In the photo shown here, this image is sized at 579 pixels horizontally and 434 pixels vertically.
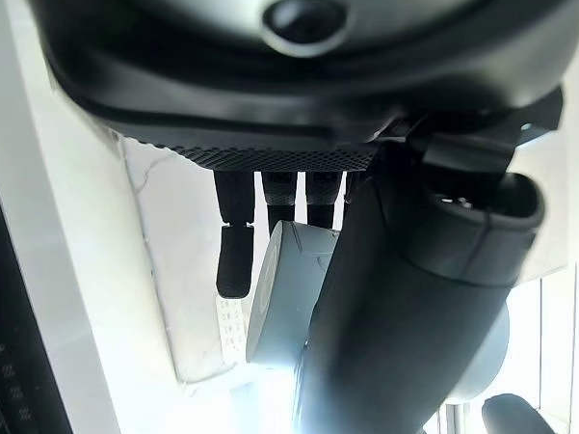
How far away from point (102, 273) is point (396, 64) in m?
0.422

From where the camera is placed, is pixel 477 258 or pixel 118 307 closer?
pixel 477 258

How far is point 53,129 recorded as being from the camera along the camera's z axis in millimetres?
310

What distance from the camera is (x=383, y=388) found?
0.244ft

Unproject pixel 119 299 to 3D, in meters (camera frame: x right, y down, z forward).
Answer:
(-0.238, 0.116, 0.423)

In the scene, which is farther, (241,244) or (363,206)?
(241,244)

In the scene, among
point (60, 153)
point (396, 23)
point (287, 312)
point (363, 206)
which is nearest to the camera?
point (396, 23)

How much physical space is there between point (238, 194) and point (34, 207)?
240 mm

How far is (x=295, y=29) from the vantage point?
1.91 inches

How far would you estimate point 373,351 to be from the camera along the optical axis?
0.239 feet

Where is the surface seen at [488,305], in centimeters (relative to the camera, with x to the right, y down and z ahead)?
(4.5, 2.0, 6.4)

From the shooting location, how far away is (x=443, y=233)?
2.24 inches

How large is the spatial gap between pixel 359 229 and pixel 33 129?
0.324 metres

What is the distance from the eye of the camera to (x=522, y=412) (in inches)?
4.22

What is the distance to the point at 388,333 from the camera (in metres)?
0.070

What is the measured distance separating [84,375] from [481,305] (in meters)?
0.372

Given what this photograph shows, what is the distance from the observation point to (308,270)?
11.8 cm
